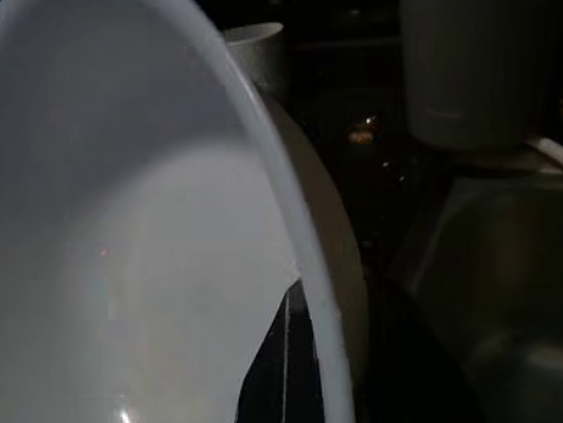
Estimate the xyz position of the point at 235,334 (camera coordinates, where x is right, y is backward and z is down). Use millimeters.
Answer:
(-12, -133, 33)

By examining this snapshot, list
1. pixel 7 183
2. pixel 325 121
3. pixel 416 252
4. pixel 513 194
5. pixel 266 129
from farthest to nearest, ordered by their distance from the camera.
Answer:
pixel 325 121, pixel 513 194, pixel 416 252, pixel 7 183, pixel 266 129

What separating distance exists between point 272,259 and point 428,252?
0.758 feet

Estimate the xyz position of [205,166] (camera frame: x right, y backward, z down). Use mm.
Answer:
(-20, -130, -12)

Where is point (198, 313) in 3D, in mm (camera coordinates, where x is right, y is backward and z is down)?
(-24, -143, 29)

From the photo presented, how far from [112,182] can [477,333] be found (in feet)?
1.133

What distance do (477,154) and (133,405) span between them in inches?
12.99

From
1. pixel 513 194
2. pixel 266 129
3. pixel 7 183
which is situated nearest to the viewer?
pixel 266 129

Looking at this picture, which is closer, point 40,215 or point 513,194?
point 40,215

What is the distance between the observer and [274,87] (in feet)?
1.647

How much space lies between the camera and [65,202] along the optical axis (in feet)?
0.510

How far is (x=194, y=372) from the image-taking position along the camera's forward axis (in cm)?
14.6

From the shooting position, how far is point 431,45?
1.133 ft

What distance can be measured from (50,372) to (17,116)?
0.265ft

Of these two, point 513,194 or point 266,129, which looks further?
point 513,194

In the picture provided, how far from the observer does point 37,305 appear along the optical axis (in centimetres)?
16.1

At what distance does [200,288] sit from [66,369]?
0.189 ft

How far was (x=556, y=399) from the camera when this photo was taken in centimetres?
39.3

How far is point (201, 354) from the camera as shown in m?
0.144

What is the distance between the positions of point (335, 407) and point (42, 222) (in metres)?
0.128

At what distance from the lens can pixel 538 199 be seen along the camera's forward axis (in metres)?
0.373

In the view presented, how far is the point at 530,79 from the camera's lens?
0.340 m

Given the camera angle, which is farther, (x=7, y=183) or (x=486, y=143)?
(x=486, y=143)
